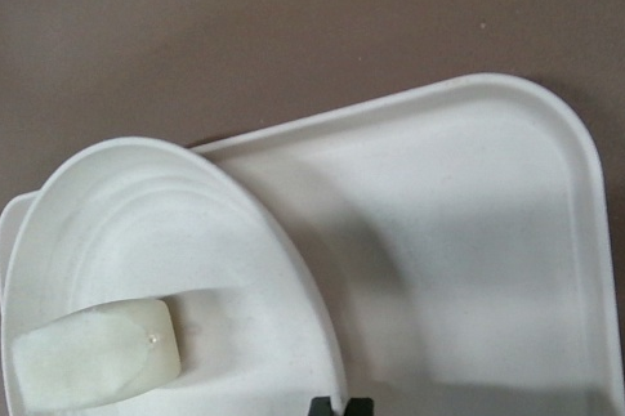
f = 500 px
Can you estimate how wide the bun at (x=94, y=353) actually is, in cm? 3.5 centimetres or so.
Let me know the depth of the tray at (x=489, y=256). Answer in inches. The tray at (x=489, y=256) sits about 6.0 inches away.
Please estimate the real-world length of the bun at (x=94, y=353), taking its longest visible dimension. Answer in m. 0.061 metres or so.
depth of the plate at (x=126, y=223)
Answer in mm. About 217 millimetres.
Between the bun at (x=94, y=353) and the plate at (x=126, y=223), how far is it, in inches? approx 2.5 inches
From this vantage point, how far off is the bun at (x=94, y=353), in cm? About 17.5 centimetres from the camera.
